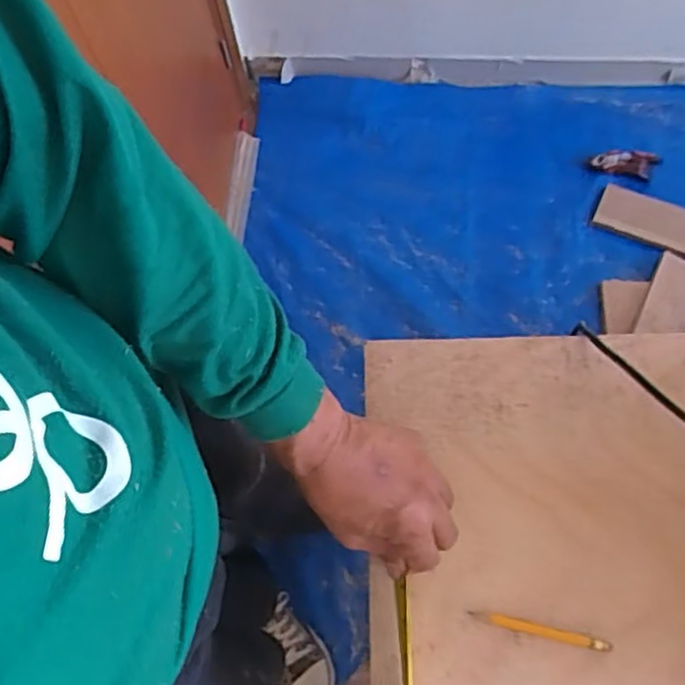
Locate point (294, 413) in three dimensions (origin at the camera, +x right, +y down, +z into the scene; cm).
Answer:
(-3.1, 4.6, 44.0)

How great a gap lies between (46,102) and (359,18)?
122.7cm

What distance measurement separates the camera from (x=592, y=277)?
4.408 ft

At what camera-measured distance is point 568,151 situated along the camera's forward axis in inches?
56.93

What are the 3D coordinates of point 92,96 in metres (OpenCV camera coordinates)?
(-0.103, -0.101, 0.278)

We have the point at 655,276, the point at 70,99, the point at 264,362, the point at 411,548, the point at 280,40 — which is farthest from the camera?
the point at 280,40

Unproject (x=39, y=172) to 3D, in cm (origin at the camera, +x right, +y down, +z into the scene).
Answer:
(-13.2, -7.4, 29.5)

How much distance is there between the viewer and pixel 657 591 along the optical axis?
52.2cm

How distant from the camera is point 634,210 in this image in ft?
4.49

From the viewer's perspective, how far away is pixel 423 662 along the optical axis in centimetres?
51.8

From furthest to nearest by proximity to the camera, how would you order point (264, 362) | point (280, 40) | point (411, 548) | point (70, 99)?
point (280, 40) > point (411, 548) > point (264, 362) > point (70, 99)

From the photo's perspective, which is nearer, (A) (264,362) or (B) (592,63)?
(A) (264,362)

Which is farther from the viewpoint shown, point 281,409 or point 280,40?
point 280,40

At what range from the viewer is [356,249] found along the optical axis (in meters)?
1.41

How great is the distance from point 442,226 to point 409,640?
101.8cm

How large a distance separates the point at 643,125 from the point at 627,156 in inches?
4.46

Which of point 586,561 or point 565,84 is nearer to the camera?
point 586,561

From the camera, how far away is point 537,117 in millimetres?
1477

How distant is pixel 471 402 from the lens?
59.2 centimetres

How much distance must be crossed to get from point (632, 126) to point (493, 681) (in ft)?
4.21

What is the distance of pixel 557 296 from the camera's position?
1.36 m

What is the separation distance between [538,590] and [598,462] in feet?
0.39

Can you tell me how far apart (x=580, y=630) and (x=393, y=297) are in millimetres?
933
